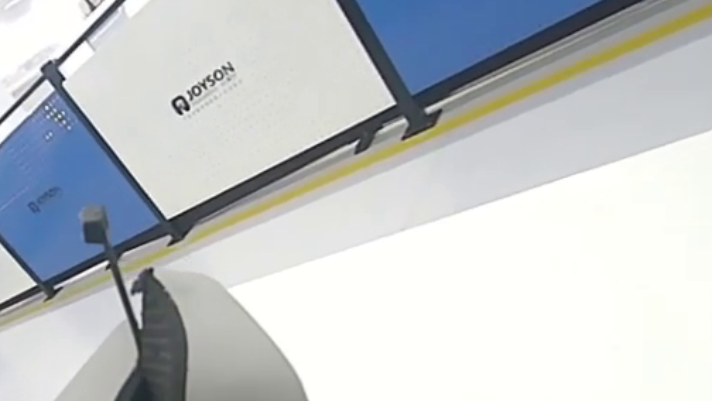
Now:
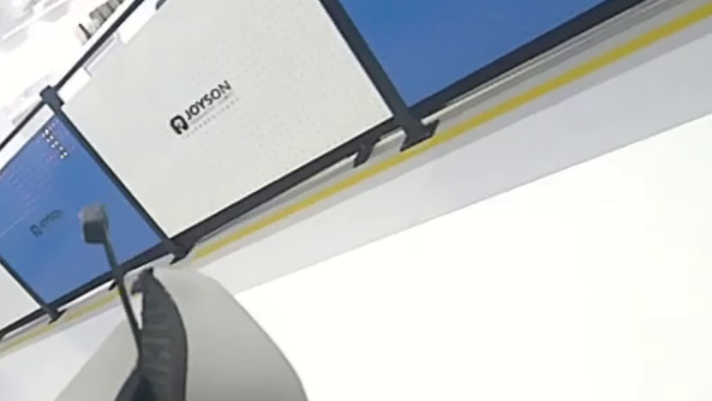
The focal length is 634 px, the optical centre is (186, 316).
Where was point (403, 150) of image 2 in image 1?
[405, 138]
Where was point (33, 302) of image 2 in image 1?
[29, 280]
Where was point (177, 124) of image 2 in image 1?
[178, 105]
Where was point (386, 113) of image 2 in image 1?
[389, 100]
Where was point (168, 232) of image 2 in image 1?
[167, 213]
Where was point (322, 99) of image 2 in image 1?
[326, 84]
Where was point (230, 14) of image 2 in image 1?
out of view
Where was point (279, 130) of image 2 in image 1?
[280, 113]
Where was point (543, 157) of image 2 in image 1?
[543, 151]
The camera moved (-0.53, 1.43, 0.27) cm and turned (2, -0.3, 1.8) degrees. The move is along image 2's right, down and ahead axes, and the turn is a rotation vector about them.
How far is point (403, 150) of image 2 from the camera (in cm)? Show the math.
Match in image 1: (405, 138)
Lens distortion: small
Without the rotation = (405, 138) rotated by (-2, 0.3, -1.8) degrees = (401, 155)
Disparity in y = 155 - 150 = 5 px, too small to triangulate
Depth by eye ≈ 246.5 cm
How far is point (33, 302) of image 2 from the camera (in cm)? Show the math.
Match in image 1: (29, 280)
Lens distortion: small
Without the rotation = (29, 280) rotated by (-2, 0.3, -1.8) degrees = (32, 307)
Disparity in y = 307 - 302 = 5 px, too small to triangulate
Depth by eye ≈ 412.4 cm
